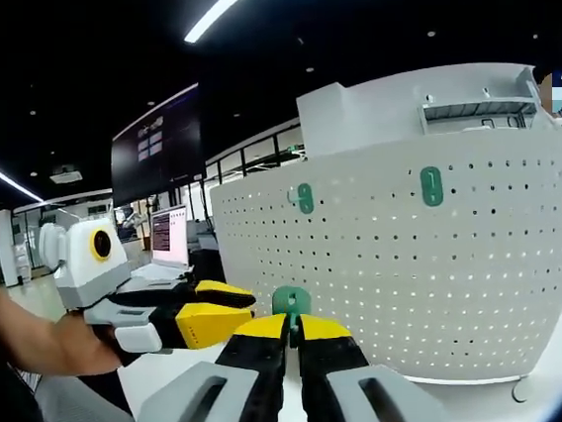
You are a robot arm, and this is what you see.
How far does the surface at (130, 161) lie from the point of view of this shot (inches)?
28.1 inches

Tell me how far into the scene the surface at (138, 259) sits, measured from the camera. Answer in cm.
330.7 centimetres

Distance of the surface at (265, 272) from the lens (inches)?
16.0 inches

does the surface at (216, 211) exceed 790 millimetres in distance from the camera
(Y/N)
N

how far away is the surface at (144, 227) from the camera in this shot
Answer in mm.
4037 millimetres

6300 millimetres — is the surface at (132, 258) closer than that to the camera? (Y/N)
Y

